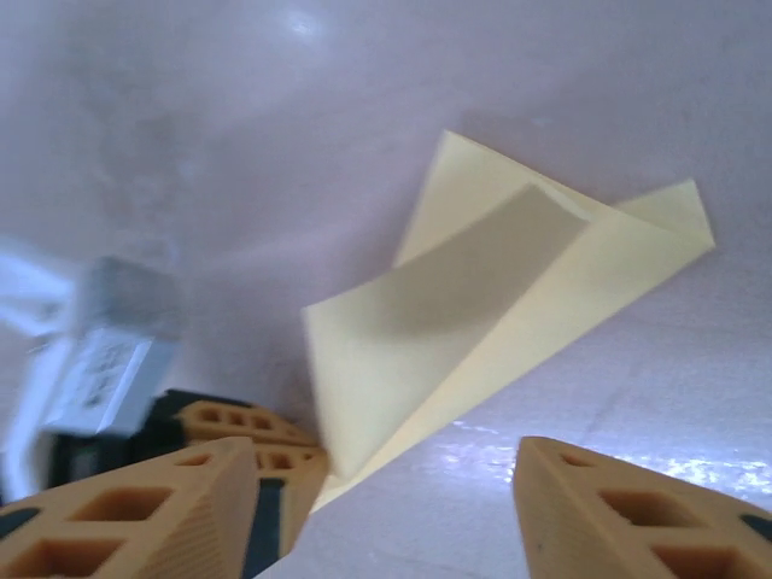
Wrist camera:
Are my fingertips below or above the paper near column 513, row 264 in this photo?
Below.
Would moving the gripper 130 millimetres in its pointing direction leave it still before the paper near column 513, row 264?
No.
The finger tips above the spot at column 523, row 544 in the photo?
Yes.
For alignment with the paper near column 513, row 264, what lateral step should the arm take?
Right: 1.5 inches.
